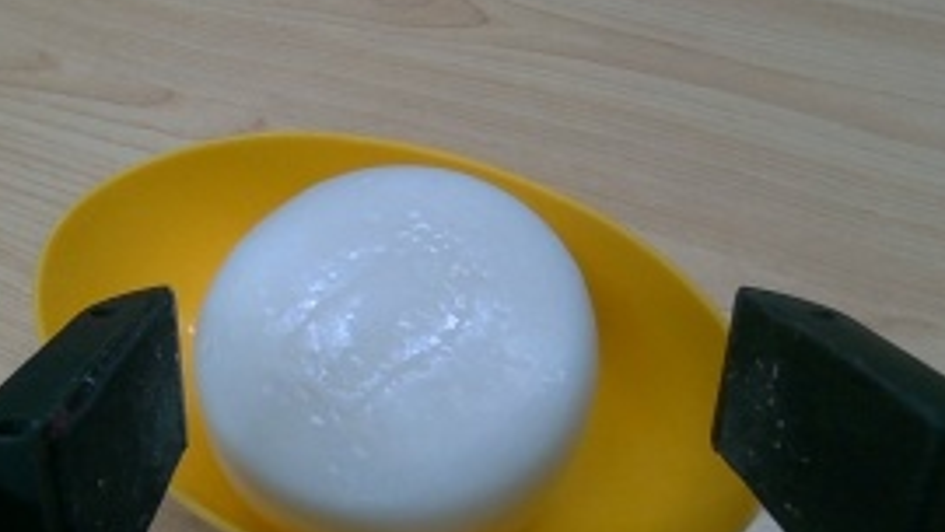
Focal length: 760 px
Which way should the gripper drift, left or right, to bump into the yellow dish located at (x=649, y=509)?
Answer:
Right.
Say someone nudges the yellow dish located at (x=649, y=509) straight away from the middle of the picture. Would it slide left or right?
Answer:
Right.
